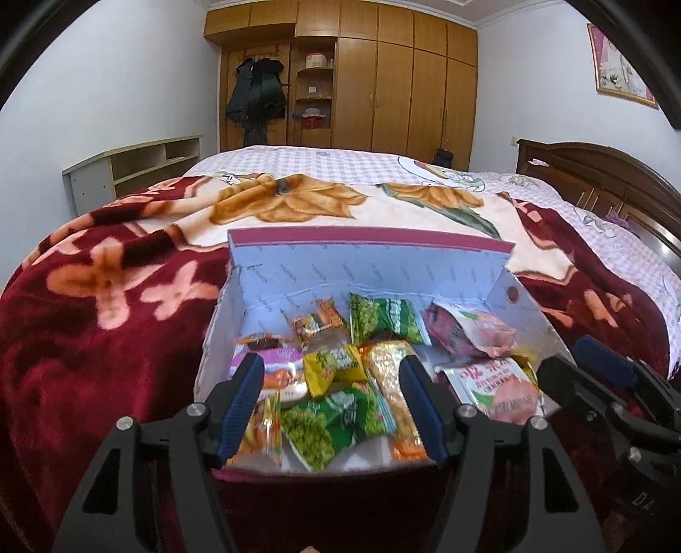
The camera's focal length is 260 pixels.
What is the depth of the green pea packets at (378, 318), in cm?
22.5
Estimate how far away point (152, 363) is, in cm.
16.6
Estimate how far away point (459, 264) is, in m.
0.232
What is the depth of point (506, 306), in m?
0.235
